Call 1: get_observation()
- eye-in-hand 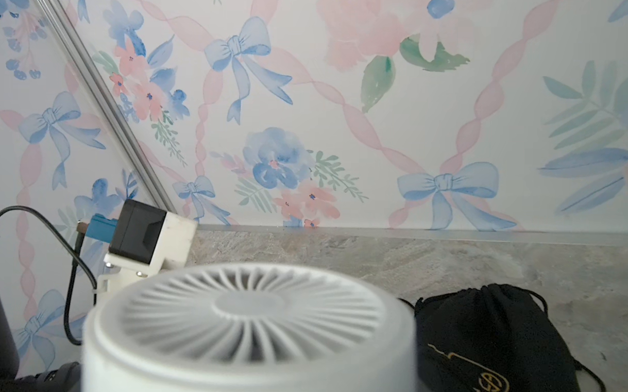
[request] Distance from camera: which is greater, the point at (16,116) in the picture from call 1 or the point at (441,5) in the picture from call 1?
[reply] point at (16,116) in the picture from call 1
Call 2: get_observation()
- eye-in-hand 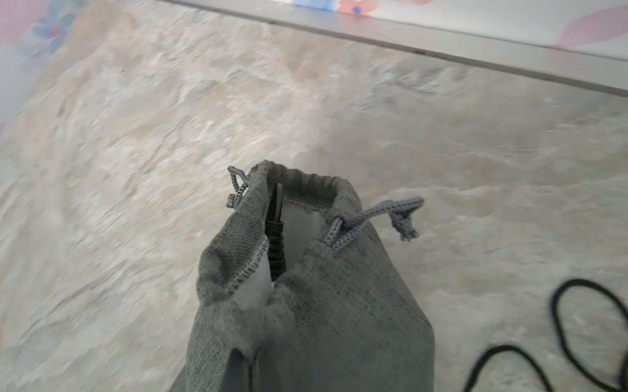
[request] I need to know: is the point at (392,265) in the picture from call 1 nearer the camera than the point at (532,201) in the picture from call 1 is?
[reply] No
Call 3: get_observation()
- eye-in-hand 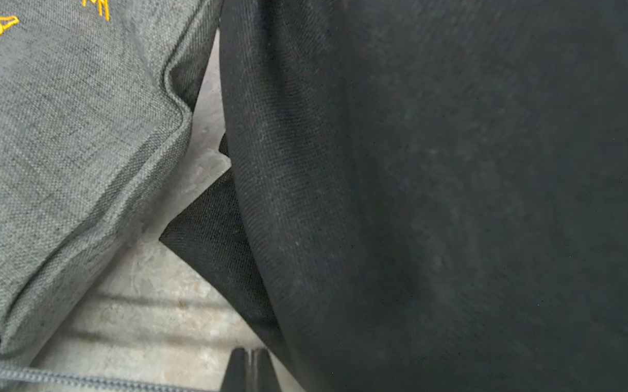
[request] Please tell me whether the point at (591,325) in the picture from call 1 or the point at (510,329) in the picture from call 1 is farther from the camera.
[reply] point at (591,325) in the picture from call 1
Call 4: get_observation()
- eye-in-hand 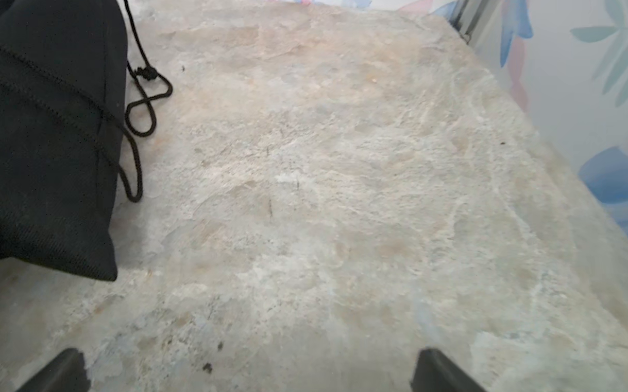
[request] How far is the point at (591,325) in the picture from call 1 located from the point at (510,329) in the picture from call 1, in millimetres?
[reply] 151
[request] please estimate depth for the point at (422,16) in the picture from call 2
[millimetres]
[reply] 284
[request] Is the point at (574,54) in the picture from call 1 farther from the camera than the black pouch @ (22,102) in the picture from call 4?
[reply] Yes
